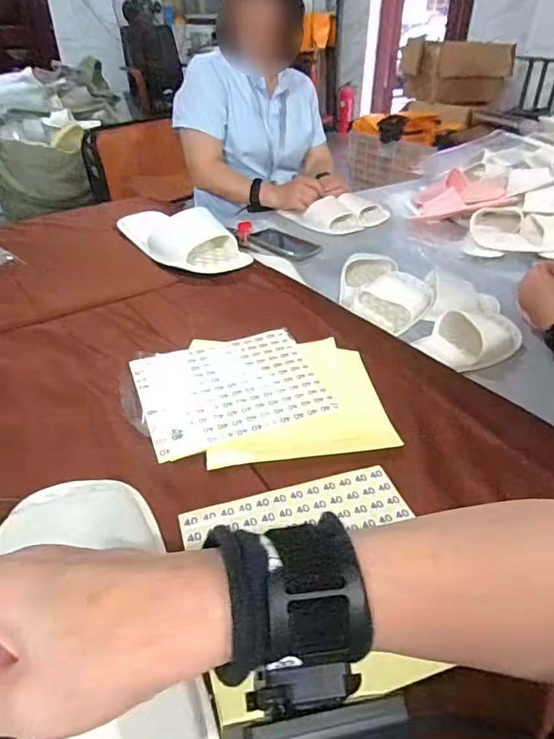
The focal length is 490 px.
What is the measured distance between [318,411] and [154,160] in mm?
1482

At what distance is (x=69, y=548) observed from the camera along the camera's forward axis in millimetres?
201

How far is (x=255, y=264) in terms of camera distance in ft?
2.443

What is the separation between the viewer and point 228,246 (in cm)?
74.9

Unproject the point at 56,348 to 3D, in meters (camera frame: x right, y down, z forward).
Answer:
(-0.241, -0.023, 0.542)

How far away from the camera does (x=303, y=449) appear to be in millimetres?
432

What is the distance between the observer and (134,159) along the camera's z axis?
1.609 m

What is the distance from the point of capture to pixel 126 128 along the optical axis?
1592 millimetres

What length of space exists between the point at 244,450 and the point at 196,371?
12.6 centimetres

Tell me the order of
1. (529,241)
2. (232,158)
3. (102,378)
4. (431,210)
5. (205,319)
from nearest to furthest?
(102,378) < (205,319) < (529,241) < (431,210) < (232,158)

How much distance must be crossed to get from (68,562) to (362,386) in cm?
35.8

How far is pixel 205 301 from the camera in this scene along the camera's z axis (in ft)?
2.105

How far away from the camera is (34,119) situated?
229.1cm

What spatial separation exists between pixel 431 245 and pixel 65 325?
0.758m

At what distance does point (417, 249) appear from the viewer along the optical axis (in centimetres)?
103.0

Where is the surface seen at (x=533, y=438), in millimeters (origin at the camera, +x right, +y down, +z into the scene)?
(231, 62, 445)

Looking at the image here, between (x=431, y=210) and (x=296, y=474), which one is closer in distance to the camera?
(x=296, y=474)

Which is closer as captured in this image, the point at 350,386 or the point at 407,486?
the point at 407,486

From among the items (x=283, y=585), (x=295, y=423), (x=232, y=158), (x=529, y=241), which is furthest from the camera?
(x=232, y=158)

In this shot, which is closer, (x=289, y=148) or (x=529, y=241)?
(x=529, y=241)

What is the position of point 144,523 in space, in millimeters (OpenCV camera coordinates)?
(-94, 109, 351)

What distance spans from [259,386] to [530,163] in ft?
3.610

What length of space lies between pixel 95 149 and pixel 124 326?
1182mm
